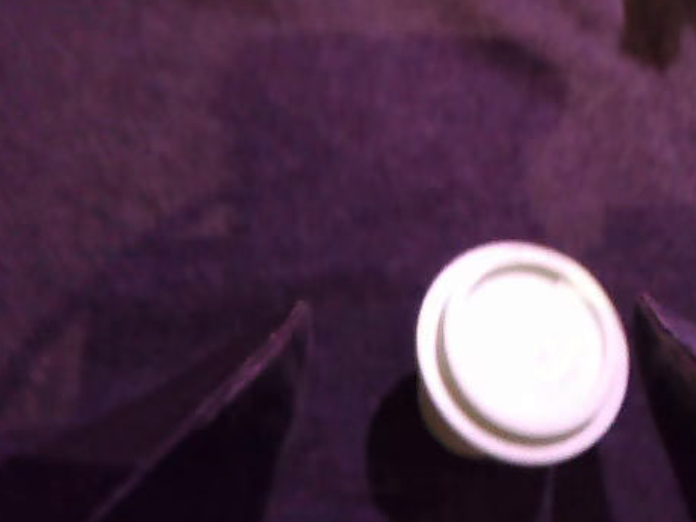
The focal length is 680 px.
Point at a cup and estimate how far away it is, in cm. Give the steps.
Position in the image: (522, 351)
Opposite edges: (522, 242), (522, 465)
Size in pixels = 465 - 242 = 223 px
True size ~ 3.5 cm
Depth = focal length * true size / size in pixels = 680 * 3.5 / 223 = 10.7 cm
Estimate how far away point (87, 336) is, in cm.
13.3
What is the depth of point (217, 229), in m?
0.15
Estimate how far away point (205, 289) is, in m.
0.14
